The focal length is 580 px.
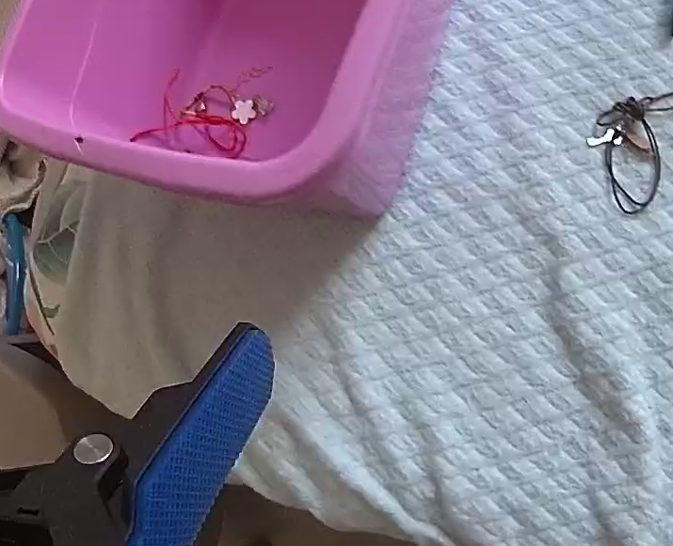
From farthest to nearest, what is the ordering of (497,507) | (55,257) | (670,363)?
(55,257) > (497,507) > (670,363)

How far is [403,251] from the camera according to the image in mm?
394

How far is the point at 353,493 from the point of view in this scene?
1.265ft

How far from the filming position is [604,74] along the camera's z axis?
35.8 centimetres

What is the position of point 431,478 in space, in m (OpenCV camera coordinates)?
(0.056, 0.139, 0.369)

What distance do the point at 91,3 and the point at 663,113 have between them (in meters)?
0.411

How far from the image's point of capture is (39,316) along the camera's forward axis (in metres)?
0.507

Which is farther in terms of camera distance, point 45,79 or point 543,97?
point 543,97

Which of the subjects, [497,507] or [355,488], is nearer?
[497,507]

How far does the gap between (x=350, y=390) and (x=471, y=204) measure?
0.152 m

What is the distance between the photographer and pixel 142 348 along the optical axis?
1.462ft

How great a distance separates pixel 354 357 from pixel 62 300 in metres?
0.274

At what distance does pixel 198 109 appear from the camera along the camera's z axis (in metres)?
0.459

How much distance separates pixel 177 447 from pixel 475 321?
0.306 metres

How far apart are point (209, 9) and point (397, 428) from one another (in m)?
0.365

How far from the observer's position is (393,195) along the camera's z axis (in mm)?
394

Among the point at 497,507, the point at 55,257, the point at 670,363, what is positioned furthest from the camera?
the point at 55,257

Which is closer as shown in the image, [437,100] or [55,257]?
[437,100]

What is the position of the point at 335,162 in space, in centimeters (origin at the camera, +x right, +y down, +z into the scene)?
(-0.1, -4.2, 21.9)

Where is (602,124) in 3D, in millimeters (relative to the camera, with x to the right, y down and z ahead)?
(179, -99, 351)

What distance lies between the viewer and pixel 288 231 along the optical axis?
422mm

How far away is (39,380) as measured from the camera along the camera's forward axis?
590 millimetres

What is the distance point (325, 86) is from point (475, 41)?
120 mm
